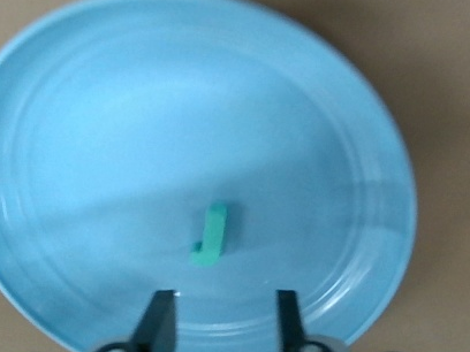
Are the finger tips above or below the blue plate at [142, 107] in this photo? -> Below
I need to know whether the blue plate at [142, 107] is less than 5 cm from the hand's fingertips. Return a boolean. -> False
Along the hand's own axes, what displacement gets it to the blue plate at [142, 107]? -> 3.7 cm left, 7.6 cm up, 3.3 cm forward
